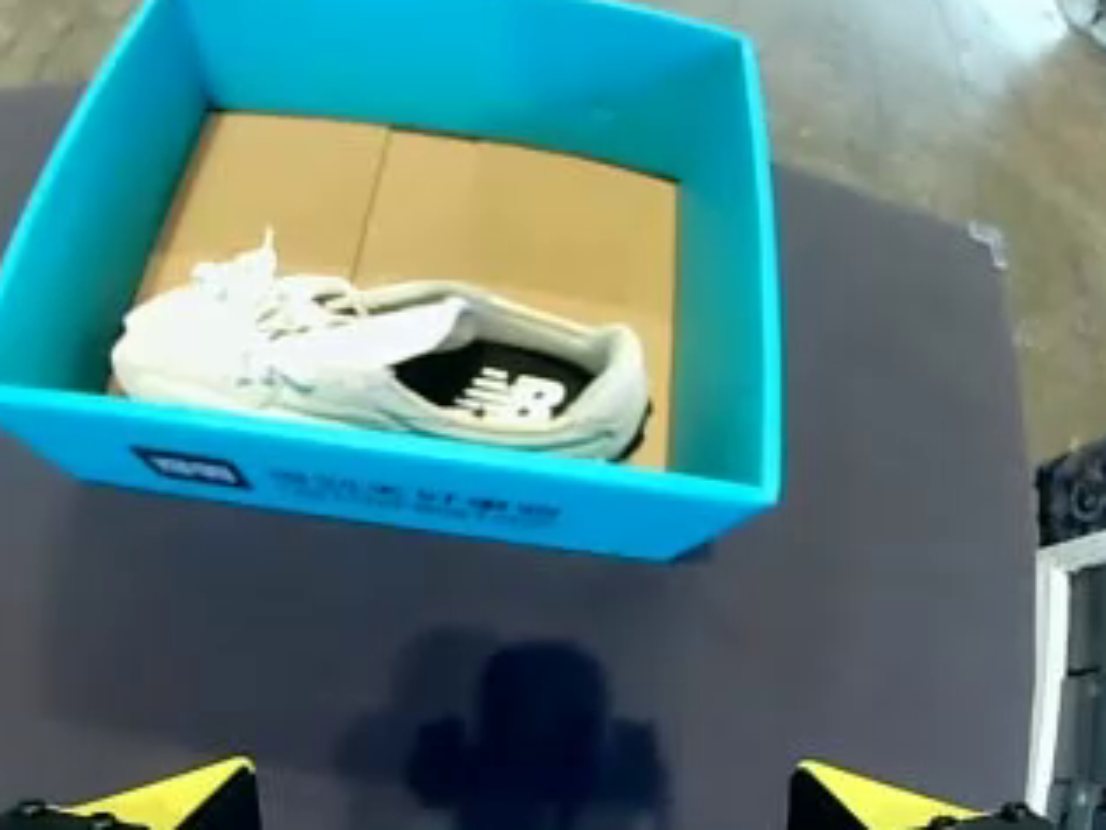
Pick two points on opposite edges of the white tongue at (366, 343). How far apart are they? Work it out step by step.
True size ≈ 8.2 cm
Edges: (286, 360), (461, 323)
Size in the image = √((461 - 286)² + (360 - 323)²) = 179 px
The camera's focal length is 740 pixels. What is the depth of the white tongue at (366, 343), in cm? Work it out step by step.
Distance from the camera = focal length · true size / size in the image = 740 · 8.2 / 179 = 33.9 cm
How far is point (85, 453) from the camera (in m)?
0.332
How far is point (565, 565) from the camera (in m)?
0.424
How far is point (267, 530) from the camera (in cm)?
40.4
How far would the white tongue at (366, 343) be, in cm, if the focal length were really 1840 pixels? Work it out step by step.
Distance from the camera = focal length · true size / size in the image = 1840 · 8.2 / 179 = 84.3 cm
